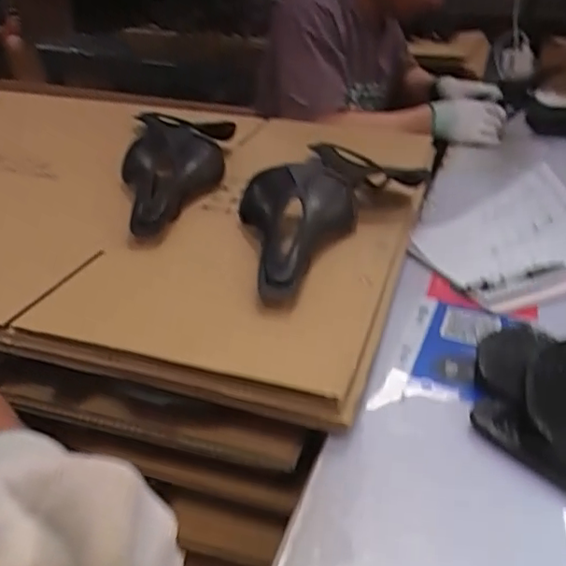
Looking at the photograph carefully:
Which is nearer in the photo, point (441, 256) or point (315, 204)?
point (315, 204)

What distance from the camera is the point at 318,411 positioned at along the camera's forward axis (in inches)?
17.49

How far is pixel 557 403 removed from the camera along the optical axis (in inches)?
17.95

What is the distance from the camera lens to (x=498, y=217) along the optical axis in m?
0.74

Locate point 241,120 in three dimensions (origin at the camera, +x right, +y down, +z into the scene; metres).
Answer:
(-0.072, -0.283, 1.025)

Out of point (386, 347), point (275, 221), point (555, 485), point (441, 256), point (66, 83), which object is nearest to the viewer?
point (555, 485)

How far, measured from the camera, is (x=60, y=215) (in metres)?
0.81

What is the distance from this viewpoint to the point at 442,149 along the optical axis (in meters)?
1.02

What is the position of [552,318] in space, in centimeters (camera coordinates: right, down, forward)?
(29.4, 3.9, 63.0)

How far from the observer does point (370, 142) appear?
1096mm

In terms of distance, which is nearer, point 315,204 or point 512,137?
point 315,204

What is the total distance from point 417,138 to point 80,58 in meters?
1.52

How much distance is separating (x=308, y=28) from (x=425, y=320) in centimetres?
82.7

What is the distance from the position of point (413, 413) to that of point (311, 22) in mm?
987

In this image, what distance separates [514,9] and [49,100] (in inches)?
76.51

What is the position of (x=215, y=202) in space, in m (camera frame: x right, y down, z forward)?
(-0.088, -0.105, 0.763)

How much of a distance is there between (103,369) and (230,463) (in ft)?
0.46

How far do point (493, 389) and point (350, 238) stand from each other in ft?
0.85

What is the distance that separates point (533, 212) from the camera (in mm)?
729

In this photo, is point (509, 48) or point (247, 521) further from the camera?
point (509, 48)

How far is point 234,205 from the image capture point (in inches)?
30.03

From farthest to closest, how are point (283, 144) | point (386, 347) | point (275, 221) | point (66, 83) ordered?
point (66, 83)
point (283, 144)
point (275, 221)
point (386, 347)

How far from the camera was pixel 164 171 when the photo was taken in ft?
2.66
